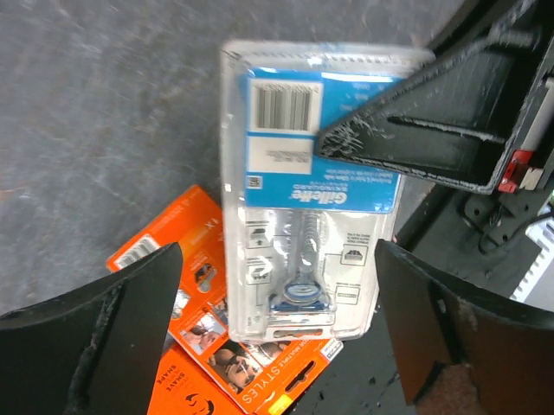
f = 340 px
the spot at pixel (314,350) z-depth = 11.8 in
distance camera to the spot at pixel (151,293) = 4.4 in
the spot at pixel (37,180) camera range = 11.6 in
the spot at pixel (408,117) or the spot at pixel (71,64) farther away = The spot at pixel (71,64)
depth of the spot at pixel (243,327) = 9.0 in
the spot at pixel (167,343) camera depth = 11.3 in
